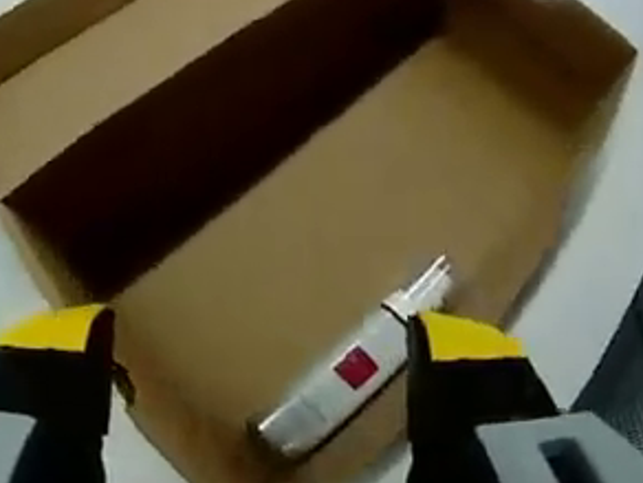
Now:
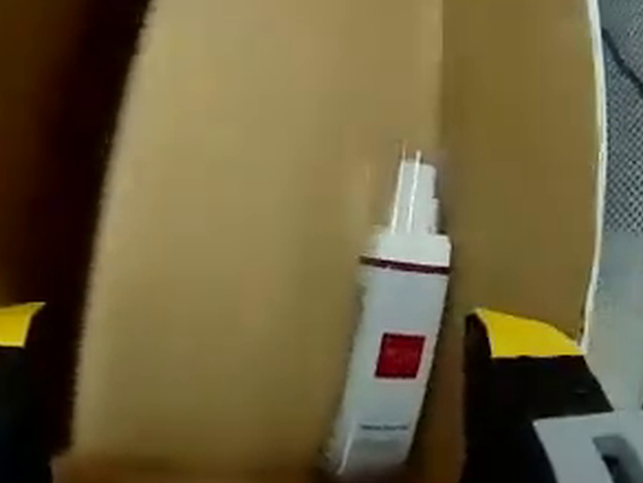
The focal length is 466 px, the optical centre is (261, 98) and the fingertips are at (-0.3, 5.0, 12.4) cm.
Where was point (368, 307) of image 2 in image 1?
[359, 332]
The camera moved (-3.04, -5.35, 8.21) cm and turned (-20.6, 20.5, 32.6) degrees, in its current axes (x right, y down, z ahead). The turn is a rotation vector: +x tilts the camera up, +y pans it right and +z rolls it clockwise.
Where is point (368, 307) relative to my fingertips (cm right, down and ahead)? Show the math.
In image 1: (359, 332)
Lens distortion: large, but it mostly cancels out here
Corrected for the turn = (359, 332) rotated by (20.6, -20.5, -32.6) degrees = (249, 116)
Shift in y = 116 - 307 = -191 px
Pixels from centre = 116 - 98 = 18 px
Depth = (focal length · move down - pixels from centre · move ahead) / shift = (466 · (-5.35) - 18 · 8.21) / (-191) = (-2493.1 - 147.78) / (-191) = -2640.88 / (-191) = 13.8 cm
Right of the camera ≈ 3.5 cm
Down from the camera ≈ 6.8 cm
Offset = (right, down, depth) - fingertips = (3.5, 6.8, 13.8) - (-0.3, 5.0, 12.4) = (3.8, 1.8, 1.4) cm
Between the fingers? maybe
